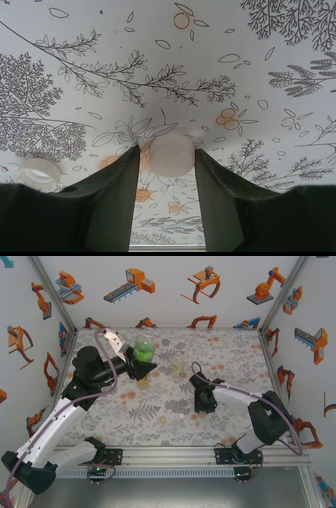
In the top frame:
The distance from the camera to the white bottle cap located at [171, 154] comes out to 14.1 cm.
The left/right gap between the gripper fingers and the white bottle cap located at [171, 154] measures 0.3 cm right.
